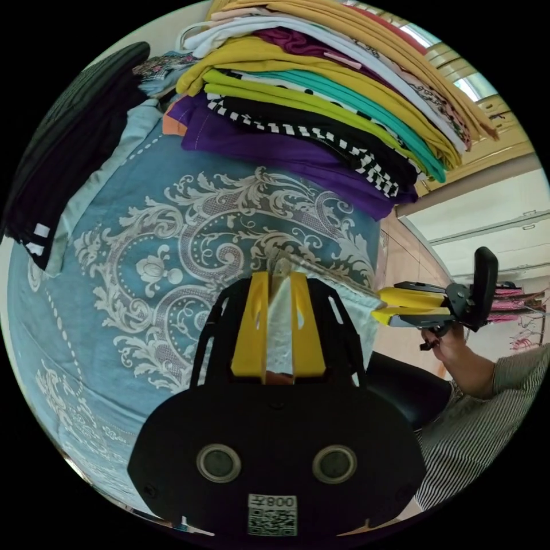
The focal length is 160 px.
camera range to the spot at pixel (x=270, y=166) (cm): 21.0
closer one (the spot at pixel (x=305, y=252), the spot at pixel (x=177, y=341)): spot at pixel (x=177, y=341)
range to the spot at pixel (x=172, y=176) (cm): 16.7
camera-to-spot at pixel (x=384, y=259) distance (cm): 109.7
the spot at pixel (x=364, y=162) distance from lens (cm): 17.2
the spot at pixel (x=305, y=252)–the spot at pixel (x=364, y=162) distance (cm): 16.0
